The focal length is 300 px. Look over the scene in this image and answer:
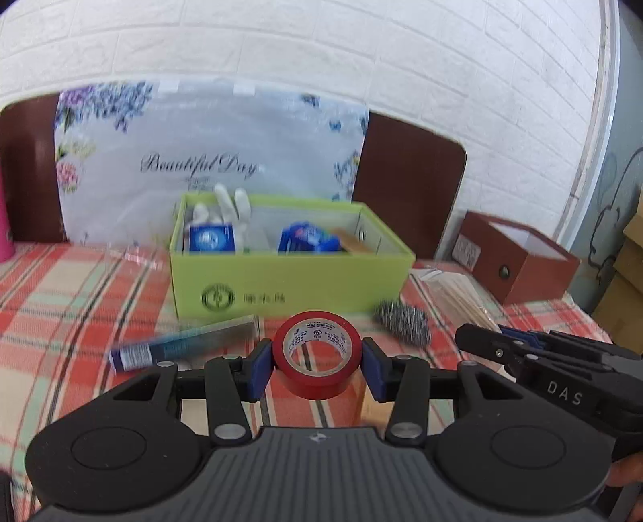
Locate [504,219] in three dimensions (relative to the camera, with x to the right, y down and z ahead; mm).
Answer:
(438, -122, 591)

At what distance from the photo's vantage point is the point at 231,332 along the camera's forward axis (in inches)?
10.45

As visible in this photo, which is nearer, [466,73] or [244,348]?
[244,348]

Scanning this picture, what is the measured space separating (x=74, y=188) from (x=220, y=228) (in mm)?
262

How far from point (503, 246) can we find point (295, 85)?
0.434 metres

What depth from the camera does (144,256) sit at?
0.379 meters

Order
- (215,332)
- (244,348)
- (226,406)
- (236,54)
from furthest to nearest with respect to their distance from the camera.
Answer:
(236,54) > (244,348) > (215,332) > (226,406)

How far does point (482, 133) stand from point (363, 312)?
0.426 m

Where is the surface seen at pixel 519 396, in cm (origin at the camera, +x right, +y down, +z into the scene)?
(5.9, 3.7, 6.8)

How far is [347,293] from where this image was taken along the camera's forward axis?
348 millimetres

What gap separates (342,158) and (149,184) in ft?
0.949

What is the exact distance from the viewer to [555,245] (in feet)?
1.824

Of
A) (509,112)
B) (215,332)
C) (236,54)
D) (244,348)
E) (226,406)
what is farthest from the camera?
(509,112)

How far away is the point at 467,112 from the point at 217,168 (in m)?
0.447

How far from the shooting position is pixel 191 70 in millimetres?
322

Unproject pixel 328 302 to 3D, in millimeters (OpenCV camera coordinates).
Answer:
(14, 36, 349)

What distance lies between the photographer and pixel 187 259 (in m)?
0.261

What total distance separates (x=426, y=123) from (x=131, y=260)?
51.7 centimetres

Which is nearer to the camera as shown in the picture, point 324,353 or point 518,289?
point 324,353

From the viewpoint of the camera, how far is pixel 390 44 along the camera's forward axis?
357 mm

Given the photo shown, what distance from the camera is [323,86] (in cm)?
38.0

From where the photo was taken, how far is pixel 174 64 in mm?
309

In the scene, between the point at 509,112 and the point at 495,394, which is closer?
the point at 495,394
